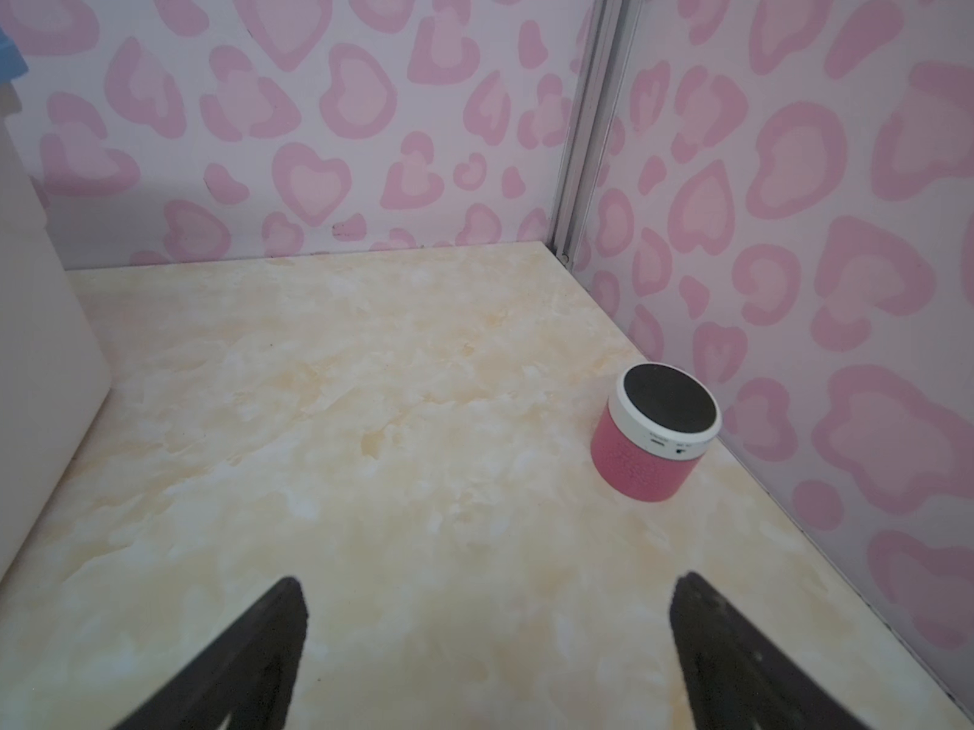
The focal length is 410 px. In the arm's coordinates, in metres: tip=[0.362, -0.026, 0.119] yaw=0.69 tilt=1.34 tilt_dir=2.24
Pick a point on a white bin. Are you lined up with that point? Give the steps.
White bin: pixel (9, 381)
Where the gripper would land, going straight down: (459, 723)
Offset right in the image ≈ -0.207 m
Offset up in the image ≈ 0.097 m
Image right, in the arm's axes = (cos(yaw), sin(yaw)) = (cos(0.69), sin(0.69)) = (0.771, 0.637)
Image up, in the arm's axes = (-sin(yaw), cos(yaw)) = (-0.637, 0.771)
Move = offset right × image right + offset up × image up = -0.207 × (0.771, 0.637) + 0.097 × (-0.637, 0.771) = (-0.221, -0.057) m
Target = tip + move = (0.362, -0.026) + (-0.221, -0.057) = (0.141, -0.083) m
Distance to move = √((-0.221)² + (-0.057)²) = 0.228 m
Lined up (within 0.02 m)? 0.228 ≥ 0.02, so no
